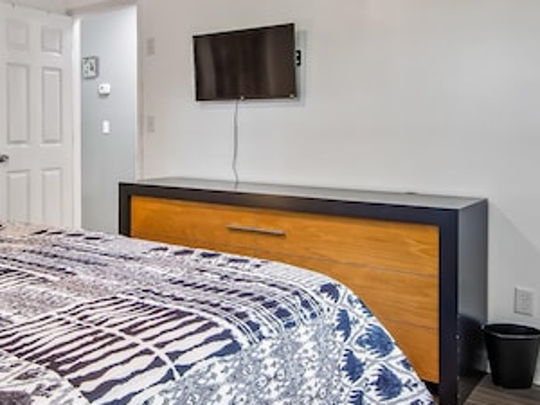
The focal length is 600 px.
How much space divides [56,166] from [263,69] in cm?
201

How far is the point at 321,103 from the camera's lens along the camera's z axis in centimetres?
342

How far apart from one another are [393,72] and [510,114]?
622mm

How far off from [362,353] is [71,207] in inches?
141

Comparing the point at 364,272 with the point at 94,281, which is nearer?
the point at 94,281

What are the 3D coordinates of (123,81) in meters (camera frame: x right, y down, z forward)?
(-1.33, -1.10, 5.31)

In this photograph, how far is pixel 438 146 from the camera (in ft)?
9.99

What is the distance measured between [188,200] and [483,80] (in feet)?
5.39

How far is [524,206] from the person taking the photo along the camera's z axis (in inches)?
112

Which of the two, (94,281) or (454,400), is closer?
(94,281)

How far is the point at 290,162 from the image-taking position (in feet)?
11.8

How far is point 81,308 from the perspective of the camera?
137cm

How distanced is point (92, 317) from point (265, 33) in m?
2.54

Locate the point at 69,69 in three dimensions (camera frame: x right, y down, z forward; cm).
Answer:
(-160, -106, 463)

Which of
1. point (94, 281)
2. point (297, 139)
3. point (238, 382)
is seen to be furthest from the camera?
point (297, 139)

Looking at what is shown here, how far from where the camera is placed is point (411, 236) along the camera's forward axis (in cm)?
265

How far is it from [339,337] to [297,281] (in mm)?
173

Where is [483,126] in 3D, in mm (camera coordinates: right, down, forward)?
(1015, -371, 2905)

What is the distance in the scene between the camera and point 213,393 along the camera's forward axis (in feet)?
3.94

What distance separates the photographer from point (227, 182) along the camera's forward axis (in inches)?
147

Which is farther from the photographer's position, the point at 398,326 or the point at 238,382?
the point at 398,326

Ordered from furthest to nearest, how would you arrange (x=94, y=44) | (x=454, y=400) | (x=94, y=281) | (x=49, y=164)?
(x=94, y=44) > (x=49, y=164) > (x=454, y=400) > (x=94, y=281)

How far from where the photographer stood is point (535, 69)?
2.74 metres
